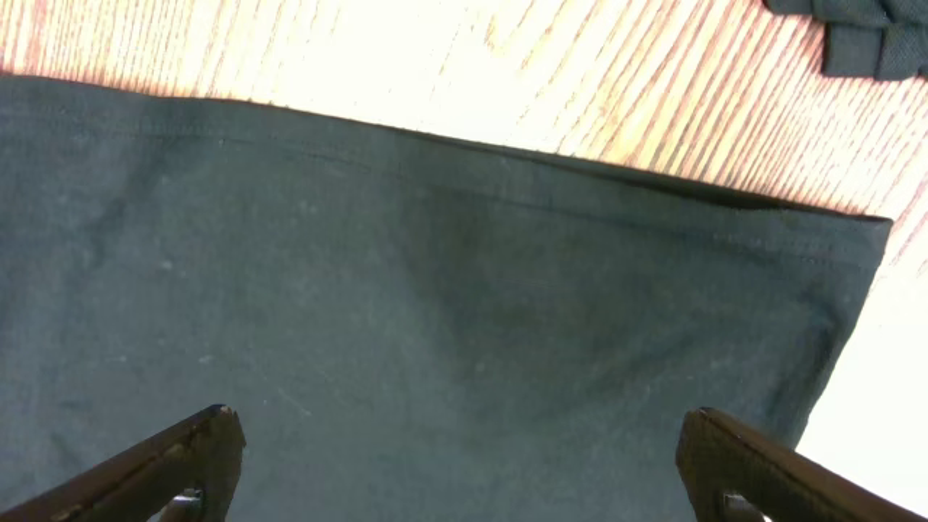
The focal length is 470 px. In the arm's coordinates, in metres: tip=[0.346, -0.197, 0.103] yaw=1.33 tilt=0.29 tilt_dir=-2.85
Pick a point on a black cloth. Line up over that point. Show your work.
Black cloth: at (461, 311)
Going straight down, the gripper lands at: (500, 296)
Offset right in the image: about -0.017 m
Offset up in the image: about -0.007 m
Image right, in the arm's axes = (cos(yaw), sin(yaw)) = (cos(1.33), sin(1.33)) = (0.238, 0.971)
Image up, in the arm's axes = (-sin(yaw), cos(yaw)) = (-0.971, 0.238)
Move = offset right * image right + offset up * image up = -0.017 * (0.238, 0.971) + (-0.007) * (-0.971, 0.238) = (0.003, -0.018) m
Goal = tip + move = (0.346, -0.197) + (0.003, -0.018) = (0.349, -0.215) m
Distance to move = sqrt(0.003^2 + (-0.018)^2) = 0.018 m
Lined up to begin with (within 0.02 m)? 0.018 < 0.02, so yes
